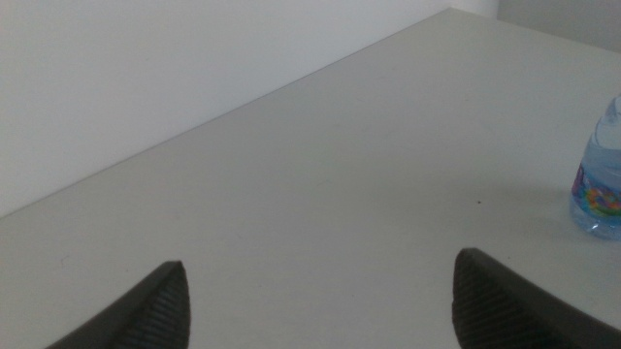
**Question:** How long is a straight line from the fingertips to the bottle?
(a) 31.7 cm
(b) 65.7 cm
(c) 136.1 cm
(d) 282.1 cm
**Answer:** a

